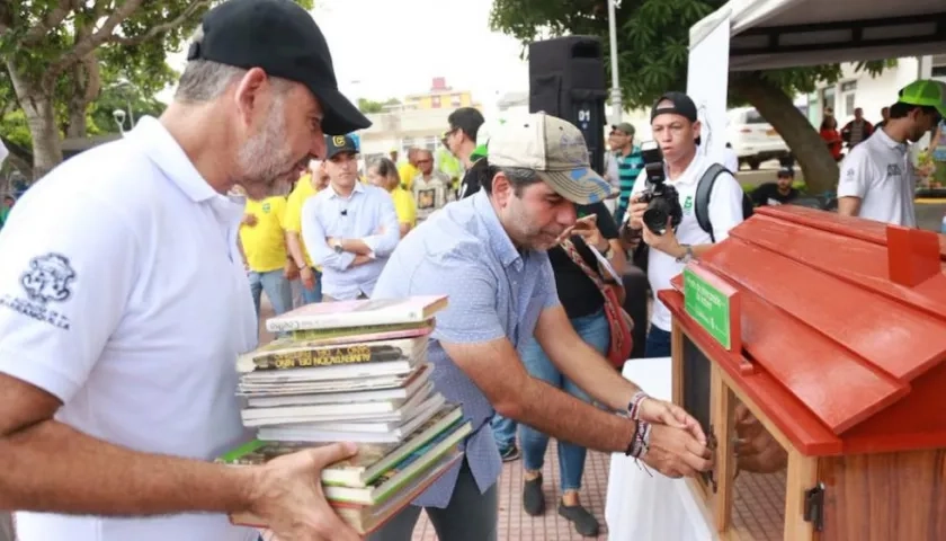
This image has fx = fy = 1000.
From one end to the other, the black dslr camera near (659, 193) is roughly 0.9ft.
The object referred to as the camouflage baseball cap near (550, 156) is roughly 1.0ft long.
